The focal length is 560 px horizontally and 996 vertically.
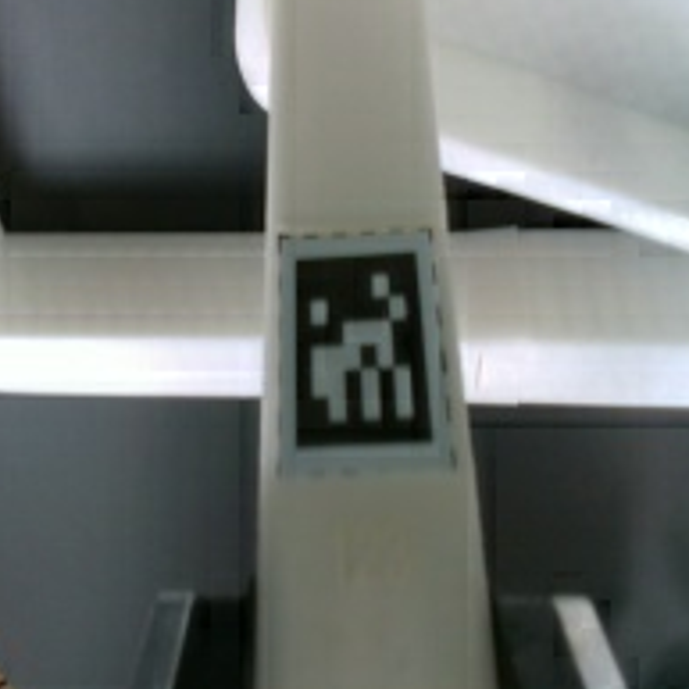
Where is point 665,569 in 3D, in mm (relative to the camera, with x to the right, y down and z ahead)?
(181, 71, 324)

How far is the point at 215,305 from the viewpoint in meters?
0.21

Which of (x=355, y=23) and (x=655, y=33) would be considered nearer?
(x=355, y=23)

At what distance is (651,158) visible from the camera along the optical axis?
181mm

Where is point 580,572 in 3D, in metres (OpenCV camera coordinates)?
(0.135, 0.074, 0.329)

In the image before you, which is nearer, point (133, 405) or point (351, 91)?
point (351, 91)

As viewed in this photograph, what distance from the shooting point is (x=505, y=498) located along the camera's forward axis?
296 mm

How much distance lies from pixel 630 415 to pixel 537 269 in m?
0.09

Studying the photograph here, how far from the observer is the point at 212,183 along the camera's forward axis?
20.9cm

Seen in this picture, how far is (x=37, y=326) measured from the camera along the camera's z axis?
206 mm

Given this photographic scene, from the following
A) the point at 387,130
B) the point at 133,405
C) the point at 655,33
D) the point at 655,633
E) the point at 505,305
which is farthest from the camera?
the point at 655,633

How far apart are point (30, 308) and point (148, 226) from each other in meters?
0.05

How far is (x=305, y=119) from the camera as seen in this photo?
9.4 centimetres

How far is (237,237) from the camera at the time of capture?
21.6cm

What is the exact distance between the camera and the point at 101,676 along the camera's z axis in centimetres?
45.1

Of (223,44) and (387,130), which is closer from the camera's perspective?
(387,130)

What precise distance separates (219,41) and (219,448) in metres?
0.14

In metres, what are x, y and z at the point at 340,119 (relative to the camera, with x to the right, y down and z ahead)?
(-0.001, -0.021, 0.094)

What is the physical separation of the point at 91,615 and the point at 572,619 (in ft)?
1.28

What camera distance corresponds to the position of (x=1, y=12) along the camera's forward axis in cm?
18.0

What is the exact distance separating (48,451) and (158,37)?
0.18m

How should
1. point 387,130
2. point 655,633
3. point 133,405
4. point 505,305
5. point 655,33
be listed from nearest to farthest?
point 387,130 → point 655,33 → point 505,305 → point 133,405 → point 655,633

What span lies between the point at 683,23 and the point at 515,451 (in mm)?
138
